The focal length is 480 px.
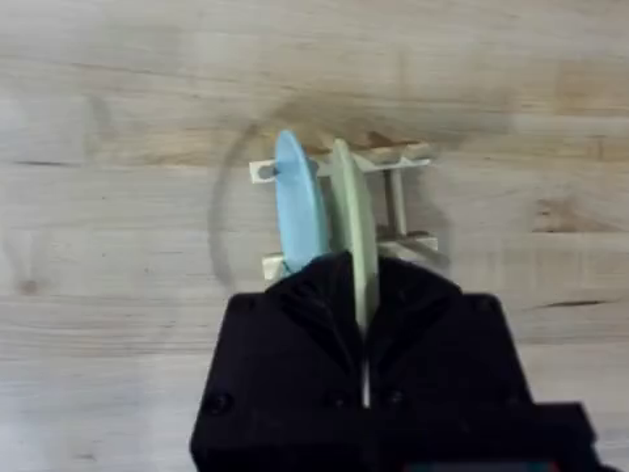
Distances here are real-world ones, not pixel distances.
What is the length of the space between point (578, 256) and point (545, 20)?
0.601 ft

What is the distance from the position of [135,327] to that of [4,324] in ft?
0.279

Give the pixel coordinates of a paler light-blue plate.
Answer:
(295, 197)

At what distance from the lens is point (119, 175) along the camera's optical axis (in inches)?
13.40

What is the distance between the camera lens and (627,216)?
0.363m

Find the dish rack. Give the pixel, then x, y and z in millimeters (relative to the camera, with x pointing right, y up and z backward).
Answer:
(392,243), at (57, -5, -344)

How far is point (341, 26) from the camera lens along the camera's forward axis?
0.334 meters

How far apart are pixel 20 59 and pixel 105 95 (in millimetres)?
55

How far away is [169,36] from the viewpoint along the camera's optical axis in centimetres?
33.0

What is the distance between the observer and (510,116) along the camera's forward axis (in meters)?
0.348

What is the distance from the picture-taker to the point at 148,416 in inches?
14.33

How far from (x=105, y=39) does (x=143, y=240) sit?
0.135 meters

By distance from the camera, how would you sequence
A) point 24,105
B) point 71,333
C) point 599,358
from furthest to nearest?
point 599,358 → point 71,333 → point 24,105

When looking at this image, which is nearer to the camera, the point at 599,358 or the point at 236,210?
the point at 236,210

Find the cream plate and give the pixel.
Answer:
(347, 209)

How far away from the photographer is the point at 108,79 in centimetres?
33.2

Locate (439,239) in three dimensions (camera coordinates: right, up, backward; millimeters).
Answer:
(95, -2, -357)

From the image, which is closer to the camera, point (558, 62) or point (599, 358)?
point (558, 62)

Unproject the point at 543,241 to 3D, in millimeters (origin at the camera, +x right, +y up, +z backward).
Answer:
(179, -5, -362)

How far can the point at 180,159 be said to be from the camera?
0.341 meters
